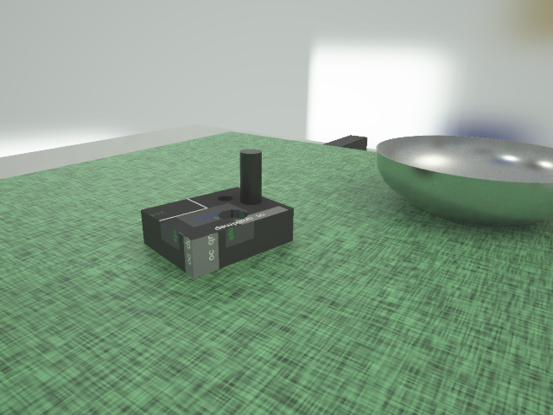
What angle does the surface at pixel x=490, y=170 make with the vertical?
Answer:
~47°.
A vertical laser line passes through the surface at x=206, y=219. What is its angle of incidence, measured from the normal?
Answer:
~0°.
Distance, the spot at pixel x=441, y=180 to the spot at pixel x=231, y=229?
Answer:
~20 centimetres.
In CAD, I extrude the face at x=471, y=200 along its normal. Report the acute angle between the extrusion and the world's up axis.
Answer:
~69°.
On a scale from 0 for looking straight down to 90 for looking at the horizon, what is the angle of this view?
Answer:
~70°.
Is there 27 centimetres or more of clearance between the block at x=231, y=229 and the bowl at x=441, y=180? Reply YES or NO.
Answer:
NO.
